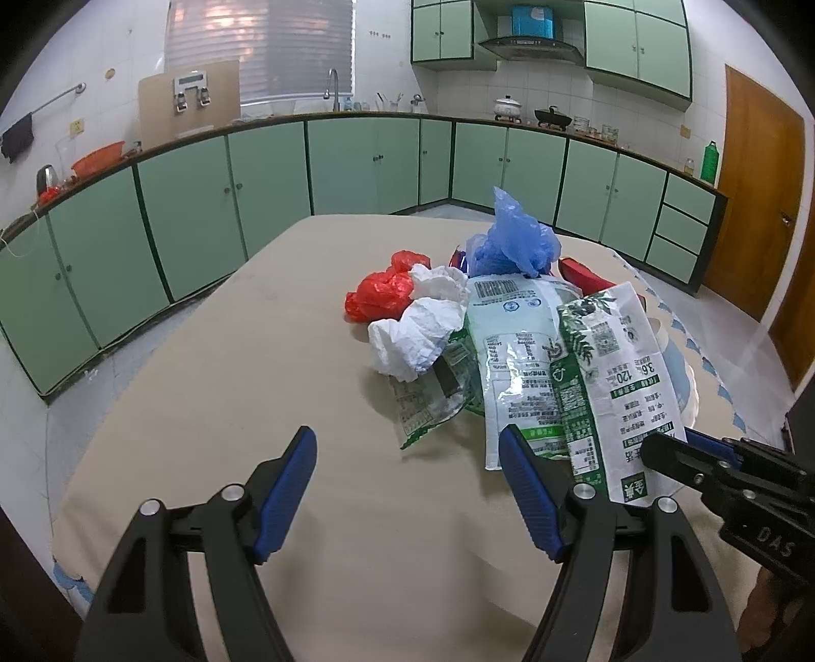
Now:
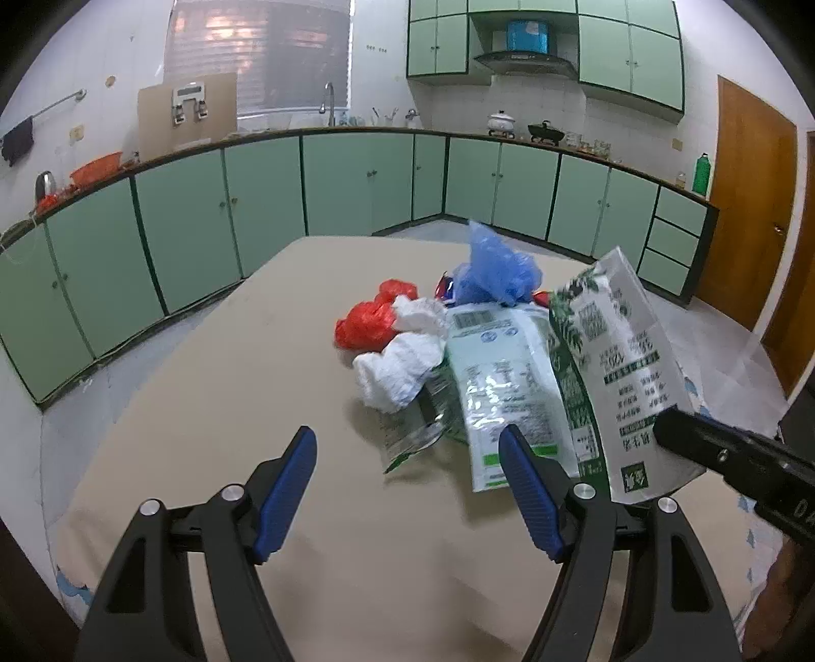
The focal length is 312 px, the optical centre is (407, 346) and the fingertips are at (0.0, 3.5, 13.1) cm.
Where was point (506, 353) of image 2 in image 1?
[529, 325]
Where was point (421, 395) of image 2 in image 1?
[439, 365]
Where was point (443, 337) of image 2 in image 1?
[463, 303]
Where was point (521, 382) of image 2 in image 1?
[542, 356]
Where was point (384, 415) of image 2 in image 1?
[400, 384]
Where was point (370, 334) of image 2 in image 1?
[383, 304]
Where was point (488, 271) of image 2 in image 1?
[516, 239]
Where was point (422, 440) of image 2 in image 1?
[441, 412]
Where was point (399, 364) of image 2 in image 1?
[417, 328]
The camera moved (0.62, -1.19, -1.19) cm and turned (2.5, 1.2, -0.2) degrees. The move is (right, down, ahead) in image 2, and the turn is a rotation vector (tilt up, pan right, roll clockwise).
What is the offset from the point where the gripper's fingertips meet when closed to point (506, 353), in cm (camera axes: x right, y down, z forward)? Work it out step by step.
In image 1: (529, 325)
Lens distortion: too large to triangulate
Depth by eye ≈ 20.5 cm
Right of the camera ≈ 6.8 cm
Down from the camera ≈ 0.5 cm
From the fingertips = (right, down, depth) - fingertips = (6.8, 0.5, 20.5) - (0.0, 3.5, 13.1) = (6.8, -3.0, 7.4) cm
Is that point where the fingertips would close? no
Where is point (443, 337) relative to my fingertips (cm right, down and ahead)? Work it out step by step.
In image 1: (463, 303)
Lens distortion: small
With the camera's turn undone = (463, 303) rotated by (-2.5, -1.2, 0.2) degrees = (456, 317)
Parallax in y = 317 - 337 = -20 px
Pixels from centre = 317 - 346 = -29 px
Depth = (focal length * move down - pixels from centre * move ahead) / parallax = (312 * (-1.19) - (-29) * (-1.19)) / (-20) = (-371.28 - 34.51) / (-20) = -405.79 / (-20) = 20.3 cm
Right of the camera = (x - centre x) * depth / focal length = (443 - 407) * 20.3 / 312 = 2.3 cm
Down from the camera = (y - centre y) * depth / focal length = (337 - 346) * 20.3 / 312 = -0.6 cm
From the fingertips = (right, down, depth) - fingertips = (2.3, -0.6, 20.3) - (0.0, 3.5, 13.1) = (2.3, -4.1, 7.2) cm
Is that point where the fingertips would close? no
